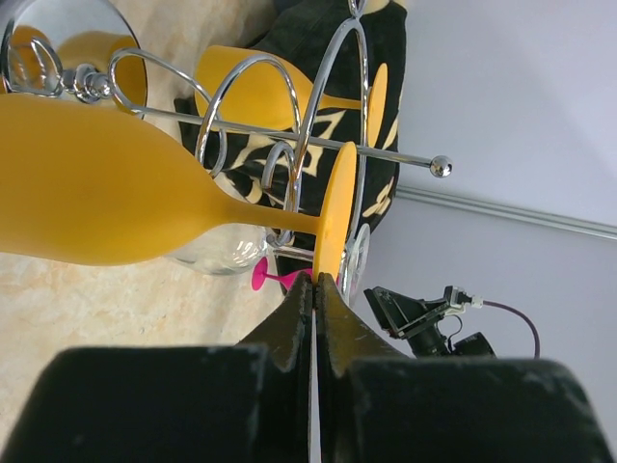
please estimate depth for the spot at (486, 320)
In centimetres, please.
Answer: That's 98.8 centimetres.
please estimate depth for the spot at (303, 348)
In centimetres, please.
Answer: That's 7.8 centimetres.
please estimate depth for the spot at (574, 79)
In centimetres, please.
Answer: That's 60.2 centimetres.
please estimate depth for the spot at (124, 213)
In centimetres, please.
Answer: That's 13.0 centimetres.
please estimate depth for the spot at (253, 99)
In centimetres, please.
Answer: That's 34.8 centimetres.
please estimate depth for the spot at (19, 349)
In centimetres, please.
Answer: That's 32.2 centimetres.
